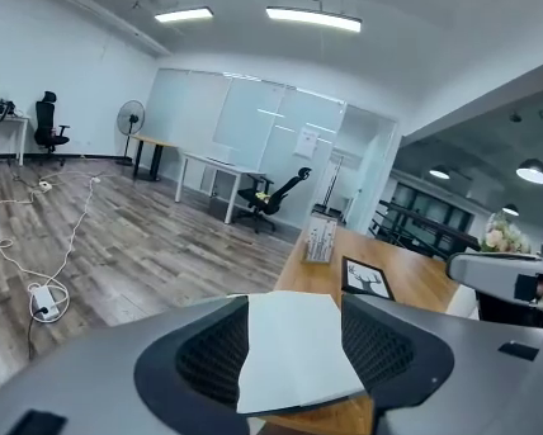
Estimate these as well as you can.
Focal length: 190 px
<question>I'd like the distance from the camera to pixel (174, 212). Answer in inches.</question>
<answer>99.3 in</answer>
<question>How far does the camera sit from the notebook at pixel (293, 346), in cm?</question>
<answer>25.9 cm</answer>
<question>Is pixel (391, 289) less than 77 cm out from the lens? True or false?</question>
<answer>true</answer>
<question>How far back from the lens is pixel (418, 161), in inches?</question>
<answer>164.7 in</answer>
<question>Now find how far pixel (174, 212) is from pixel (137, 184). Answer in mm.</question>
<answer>1275 mm</answer>
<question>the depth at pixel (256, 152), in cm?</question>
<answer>344.8 cm</answer>
